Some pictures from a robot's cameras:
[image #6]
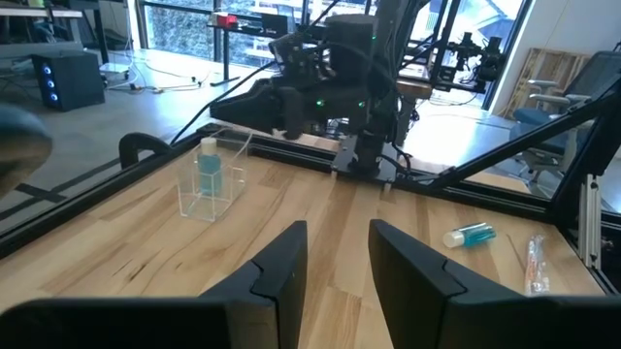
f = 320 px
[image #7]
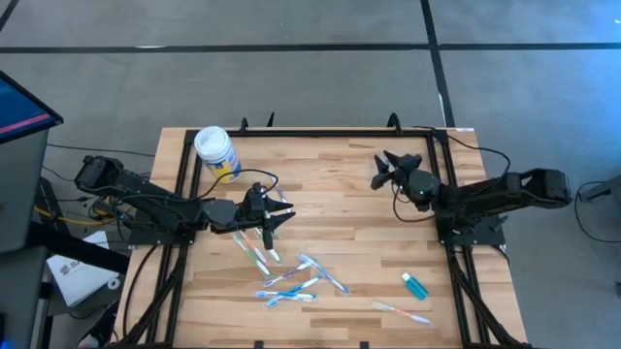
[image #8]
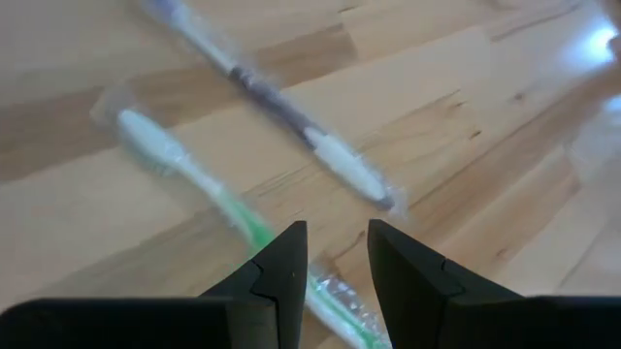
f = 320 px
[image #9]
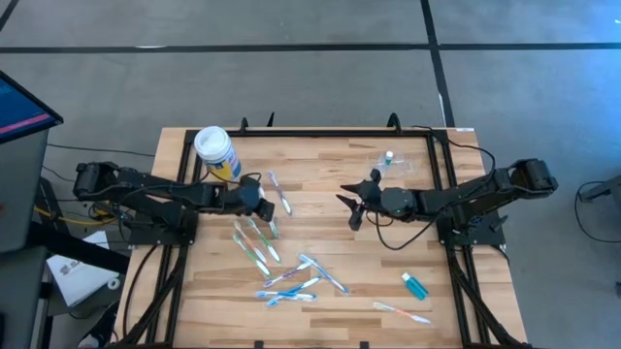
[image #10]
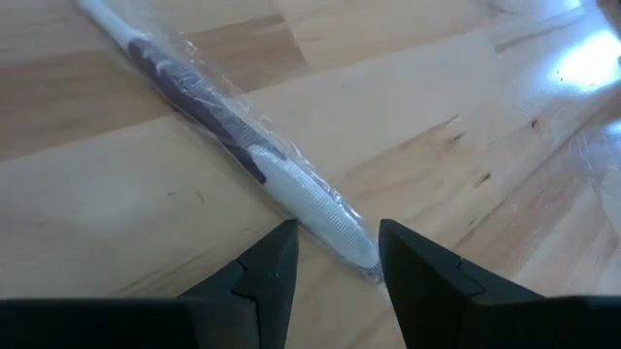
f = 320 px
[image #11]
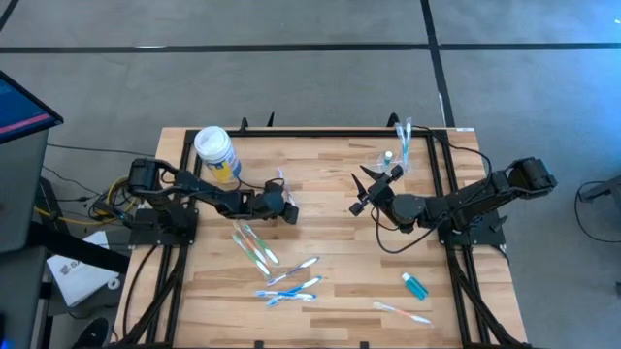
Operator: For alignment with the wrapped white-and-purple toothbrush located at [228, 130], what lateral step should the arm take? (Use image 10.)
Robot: Left 1.4 in
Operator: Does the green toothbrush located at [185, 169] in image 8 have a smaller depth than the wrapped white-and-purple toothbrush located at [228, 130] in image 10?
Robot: No
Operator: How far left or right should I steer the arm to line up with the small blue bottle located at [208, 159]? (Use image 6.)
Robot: Left 6.7 in
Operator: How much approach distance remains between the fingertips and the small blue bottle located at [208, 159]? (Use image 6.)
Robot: 14.1 in
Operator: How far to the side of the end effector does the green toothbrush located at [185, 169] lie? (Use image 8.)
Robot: Left 2.8 in
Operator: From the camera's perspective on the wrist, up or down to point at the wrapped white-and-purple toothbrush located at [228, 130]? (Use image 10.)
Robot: Up
